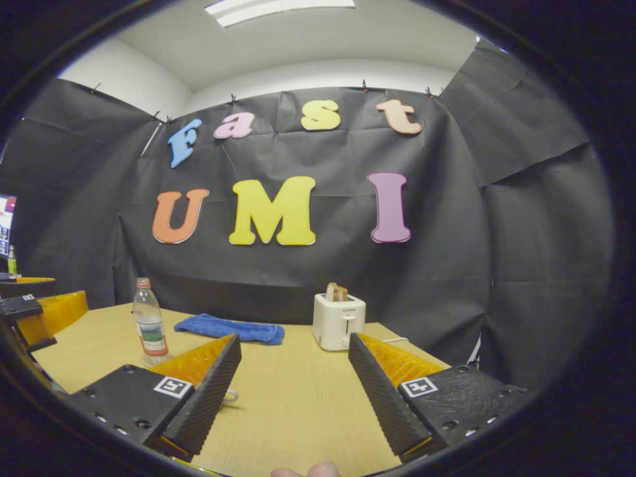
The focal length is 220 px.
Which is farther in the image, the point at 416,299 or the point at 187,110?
the point at 187,110

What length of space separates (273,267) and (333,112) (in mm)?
889

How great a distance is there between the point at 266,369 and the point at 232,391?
15.1cm

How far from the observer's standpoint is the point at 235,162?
2.880ft

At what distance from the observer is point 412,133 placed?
795mm

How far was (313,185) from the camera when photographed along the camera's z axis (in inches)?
31.98

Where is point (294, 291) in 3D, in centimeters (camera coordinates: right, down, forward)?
(-8.4, 22.0, 74.9)

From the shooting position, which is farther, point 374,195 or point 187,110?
point 187,110

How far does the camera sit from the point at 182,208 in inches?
33.77

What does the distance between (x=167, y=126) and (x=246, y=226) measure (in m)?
1.172

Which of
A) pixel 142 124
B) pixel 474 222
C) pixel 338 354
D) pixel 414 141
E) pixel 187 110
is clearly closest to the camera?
pixel 338 354

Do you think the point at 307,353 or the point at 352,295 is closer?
the point at 307,353

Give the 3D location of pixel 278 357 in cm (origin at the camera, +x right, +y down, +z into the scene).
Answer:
(-9.6, 35.4, 46.5)

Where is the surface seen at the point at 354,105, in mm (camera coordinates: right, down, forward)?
(208, -784, 887)

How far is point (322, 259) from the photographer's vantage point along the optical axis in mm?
756

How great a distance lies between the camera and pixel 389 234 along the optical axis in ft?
2.365

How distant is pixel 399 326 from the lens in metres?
0.698

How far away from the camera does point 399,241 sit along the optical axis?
2.355 ft

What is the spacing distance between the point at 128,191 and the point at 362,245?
1.374 m

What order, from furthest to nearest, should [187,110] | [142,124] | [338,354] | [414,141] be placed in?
1. [187,110]
2. [142,124]
3. [414,141]
4. [338,354]

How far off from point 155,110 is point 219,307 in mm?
1683

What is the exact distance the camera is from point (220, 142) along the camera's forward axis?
918 millimetres

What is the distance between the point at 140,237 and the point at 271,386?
1.040 metres
